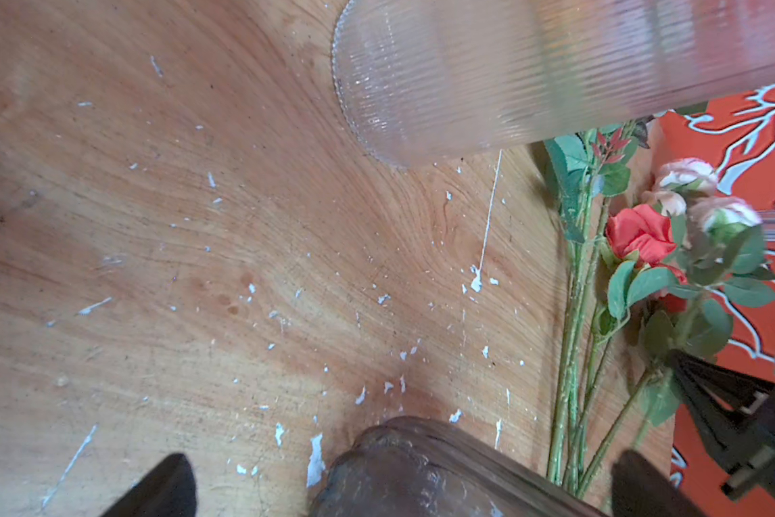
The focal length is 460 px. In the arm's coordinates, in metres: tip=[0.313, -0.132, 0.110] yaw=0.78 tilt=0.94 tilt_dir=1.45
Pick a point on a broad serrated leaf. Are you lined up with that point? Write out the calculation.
Broad serrated leaf: at (653, 279)
Going straight down, the gripper lands at: (188, 383)
Offset right in the picture ≈ 0.414 m
Offset up in the picture ≈ 0.013 m
Picture right, in the arm's axes = (cos(yaw), sin(yaw)) = (cos(0.78), sin(0.78)) = (0.711, 0.703)
Picture up, in the arm's axes = (-sin(yaw), cos(yaw)) = (-0.703, 0.711)
Move = offset right * picture right + offset up * picture up = 0.414 * (0.711, 0.703) + 0.013 * (-0.703, 0.711) = (0.285, 0.300) m
Target = tip + move = (0.313, -0.132) + (0.285, 0.300) = (0.598, 0.168) m
Distance to move = sqrt(0.285^2 + 0.300^2) = 0.414 m
Lined up (within 0.02 m)? 0.414 >= 0.02, so no
